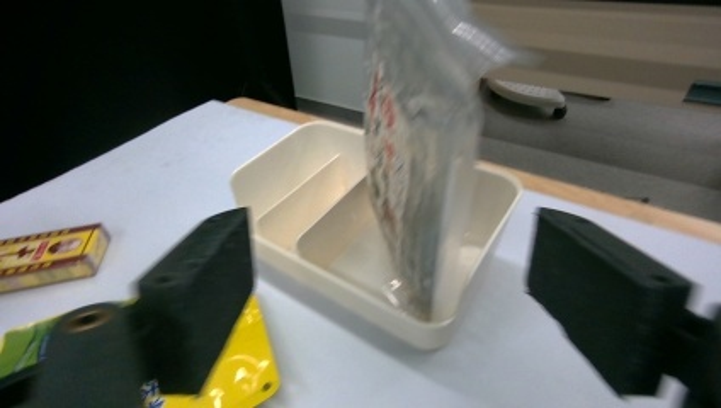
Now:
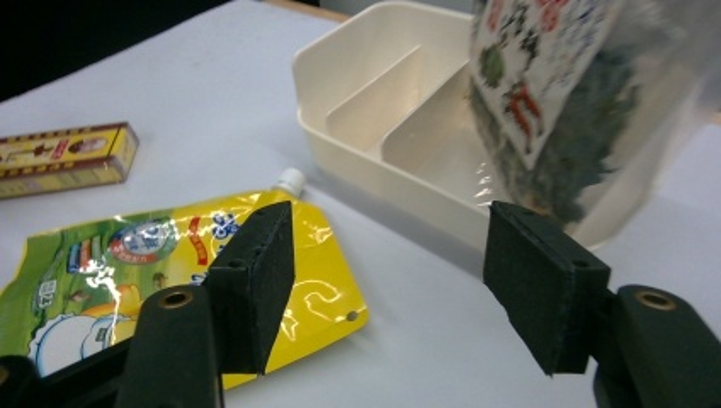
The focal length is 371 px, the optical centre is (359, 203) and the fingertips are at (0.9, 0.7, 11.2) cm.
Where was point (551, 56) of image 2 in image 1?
[392, 188]
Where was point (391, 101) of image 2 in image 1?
[320, 197]
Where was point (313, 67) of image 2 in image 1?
[249, 180]
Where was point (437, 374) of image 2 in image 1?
out of view
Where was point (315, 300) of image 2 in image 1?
[240, 374]
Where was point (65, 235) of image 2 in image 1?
[38, 328]
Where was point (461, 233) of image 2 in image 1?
[366, 314]
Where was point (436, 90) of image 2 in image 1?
[349, 191]
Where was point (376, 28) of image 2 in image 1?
[304, 143]
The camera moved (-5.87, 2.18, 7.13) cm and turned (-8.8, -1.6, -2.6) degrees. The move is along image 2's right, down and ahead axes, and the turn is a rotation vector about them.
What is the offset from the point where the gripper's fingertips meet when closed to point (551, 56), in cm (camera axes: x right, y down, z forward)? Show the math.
Match in image 1: (392, 188)
Lens distortion: small
Corrected for the turn = (392, 188) rotated by (8.8, 1.6, 2.6) degrees = (405, 132)
Parallax in x = 405 − 551 = -146 px
Pixels from centre = 405 − 359 = 46 px
Depth = (focal length × move right − pixels from centre × move ahead) / parallax = (371 × (-5.87) − 46 × 7.13) / (-146) = (-2177.77 − 327.98) / (-146) = -2505.75 / (-146) = 17.2 cm
Right of the camera = (x − centre x) × depth / focal length = (551 − 359) × 17.2 / 371 = 8.9 cm
Down from the camera = (y − centre y) × depth / focal length = (56 − 203) × 17.2 / 371 = -6.8 cm
Offset = (right, down, depth) − fingertips = (8.9, -6.8, 17.2) − (0.9, 0.7, 11.2) = (8.0, -7.5, 6.0) cm
Would the fingertips close on that exact spot? no
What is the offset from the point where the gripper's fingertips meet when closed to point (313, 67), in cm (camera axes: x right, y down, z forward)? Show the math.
Match in image 1: (249, 180)
Lens distortion: small
Corrected for the turn = (249, 180) rotated by (8.8, 1.6, 2.6) degrees = (260, 117)
Parallax in x = 260 − 313 = -53 px
Pixels from centre = 260 − 359 = -99 px
Depth = (focal length × move right − pixels from centre × move ahead) / parallax = (371 × (-5.87) − (-99) × 7.13) / (-53) = (-2177.77 − (-705.87)) / (-53) = -1471.9 / (-53) = 27.8 cm
Right of the camera = (x − centre x) × depth / focal length = (313 − 359) × 27.8 / 371 = -3.4 cm
Down from the camera = (y − centre y) × depth / focal length = (67 − 203) × 27.8 / 371 = -10.2 cm
Offset = (right, down, depth) − fingertips = (-3.4, -10.2, 27.8) − (0.9, 0.7, 11.2) = (-4.3, -10.9, 16.6) cm
Would the fingertips close on that exact spot? no
